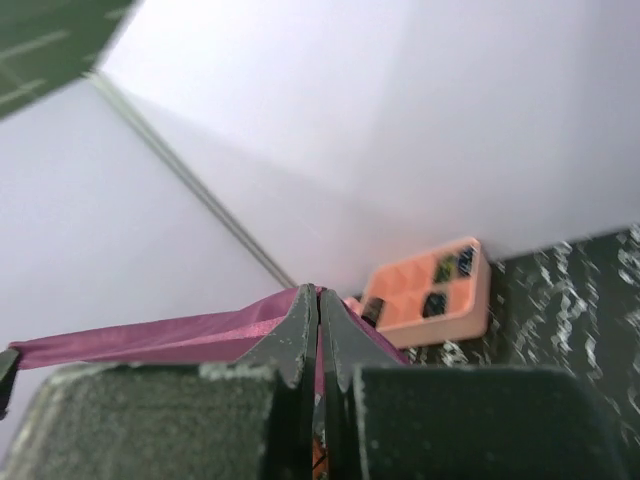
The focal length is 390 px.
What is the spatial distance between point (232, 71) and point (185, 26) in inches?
5.03

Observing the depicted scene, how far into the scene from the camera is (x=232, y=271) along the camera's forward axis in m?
1.148

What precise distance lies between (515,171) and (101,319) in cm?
94.6

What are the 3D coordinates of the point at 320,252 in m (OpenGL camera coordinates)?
(-0.010, -0.024, -1.144)

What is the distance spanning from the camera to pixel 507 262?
2.990 feet

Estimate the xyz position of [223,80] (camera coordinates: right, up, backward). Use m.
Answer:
(-0.225, 0.366, -0.872)

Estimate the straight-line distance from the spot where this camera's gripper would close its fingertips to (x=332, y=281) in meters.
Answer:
1.073

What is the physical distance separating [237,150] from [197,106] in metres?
0.138

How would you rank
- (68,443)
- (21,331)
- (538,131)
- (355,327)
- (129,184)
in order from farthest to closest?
(129,184) > (21,331) > (538,131) > (355,327) > (68,443)

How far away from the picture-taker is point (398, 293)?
1.048 m

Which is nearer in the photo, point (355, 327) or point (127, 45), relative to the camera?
point (355, 327)

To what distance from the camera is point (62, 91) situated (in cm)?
94.0

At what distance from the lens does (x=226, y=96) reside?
0.897 m

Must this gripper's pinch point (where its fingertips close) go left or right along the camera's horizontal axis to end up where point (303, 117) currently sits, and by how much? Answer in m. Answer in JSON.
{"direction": "left", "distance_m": 0.043}

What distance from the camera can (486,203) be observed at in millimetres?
848

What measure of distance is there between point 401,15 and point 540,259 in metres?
0.576

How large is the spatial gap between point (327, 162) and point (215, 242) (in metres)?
0.429

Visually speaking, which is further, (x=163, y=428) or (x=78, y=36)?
(x=78, y=36)

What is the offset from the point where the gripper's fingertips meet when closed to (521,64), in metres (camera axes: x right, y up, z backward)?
(0.332, 0.320, -0.499)

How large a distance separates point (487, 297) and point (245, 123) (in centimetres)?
68.1

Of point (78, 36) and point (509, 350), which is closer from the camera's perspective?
point (509, 350)

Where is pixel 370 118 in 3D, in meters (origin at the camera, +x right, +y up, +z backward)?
(0.096, 0.260, -0.809)

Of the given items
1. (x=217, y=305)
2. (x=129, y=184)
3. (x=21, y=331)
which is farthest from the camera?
(x=217, y=305)

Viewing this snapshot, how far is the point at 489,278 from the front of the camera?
890 mm

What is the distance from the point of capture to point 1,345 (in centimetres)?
75.0

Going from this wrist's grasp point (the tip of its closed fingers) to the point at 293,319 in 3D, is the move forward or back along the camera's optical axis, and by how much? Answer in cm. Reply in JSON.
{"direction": "back", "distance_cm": 4.1}

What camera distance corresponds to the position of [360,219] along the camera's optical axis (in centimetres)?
100.4
